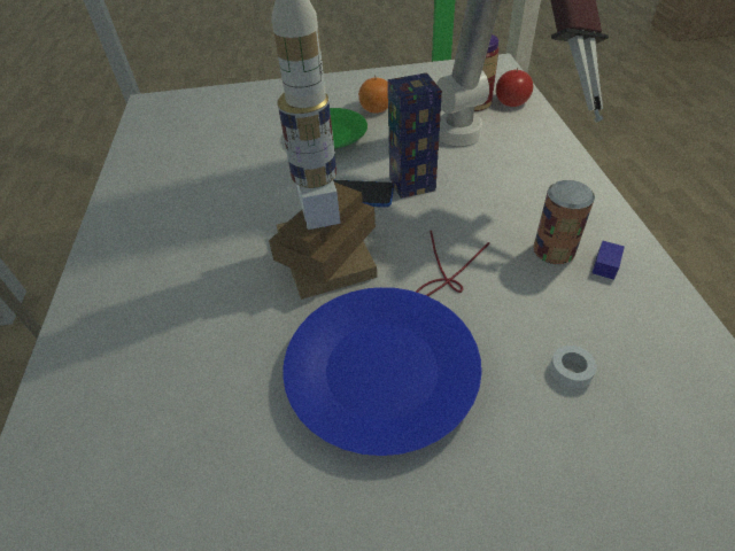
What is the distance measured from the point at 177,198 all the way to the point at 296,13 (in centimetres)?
53.3

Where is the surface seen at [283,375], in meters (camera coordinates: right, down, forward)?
(-0.110, 0.131, 0.671)

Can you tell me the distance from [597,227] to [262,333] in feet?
1.912

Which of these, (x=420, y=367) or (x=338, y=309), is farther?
(x=338, y=309)

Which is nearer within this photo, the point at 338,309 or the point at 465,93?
the point at 338,309

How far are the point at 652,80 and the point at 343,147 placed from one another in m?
2.104

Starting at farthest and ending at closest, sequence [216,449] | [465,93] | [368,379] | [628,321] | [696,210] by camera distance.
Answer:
[696,210] > [465,93] > [628,321] > [368,379] > [216,449]

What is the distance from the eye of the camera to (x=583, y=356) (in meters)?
0.675

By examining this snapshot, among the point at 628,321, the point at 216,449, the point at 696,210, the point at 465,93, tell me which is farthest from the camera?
the point at 696,210

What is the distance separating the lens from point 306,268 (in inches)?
30.70

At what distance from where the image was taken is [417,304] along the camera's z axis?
75.1 cm

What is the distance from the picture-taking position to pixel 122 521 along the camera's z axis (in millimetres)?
577

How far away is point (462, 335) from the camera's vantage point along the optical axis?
707mm

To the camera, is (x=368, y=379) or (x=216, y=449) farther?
(x=368, y=379)

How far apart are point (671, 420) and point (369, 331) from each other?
1.305 ft

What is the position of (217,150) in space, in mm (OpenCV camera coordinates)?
(-320, -266, 1095)

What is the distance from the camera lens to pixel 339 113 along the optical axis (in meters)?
1.147

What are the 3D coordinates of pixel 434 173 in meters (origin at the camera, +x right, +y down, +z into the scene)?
(0.122, -0.185, 0.933)

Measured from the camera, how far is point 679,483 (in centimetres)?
57.6

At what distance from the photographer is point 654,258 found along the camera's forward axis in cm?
81.6

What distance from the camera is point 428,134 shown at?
871 millimetres

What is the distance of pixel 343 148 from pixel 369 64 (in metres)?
1.877

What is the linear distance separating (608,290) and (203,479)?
2.037ft
